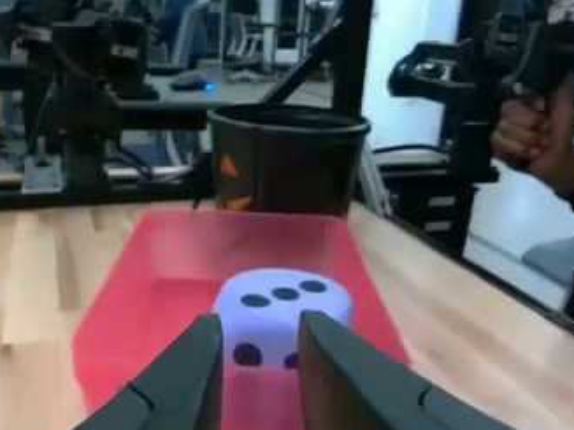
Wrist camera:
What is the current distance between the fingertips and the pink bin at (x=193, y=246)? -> 0.426 meters
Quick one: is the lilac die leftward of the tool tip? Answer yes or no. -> no
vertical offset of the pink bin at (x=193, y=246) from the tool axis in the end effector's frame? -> 0.137 meters down
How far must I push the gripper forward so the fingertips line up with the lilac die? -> 0.211 meters
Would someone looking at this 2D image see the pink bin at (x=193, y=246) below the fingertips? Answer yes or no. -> no
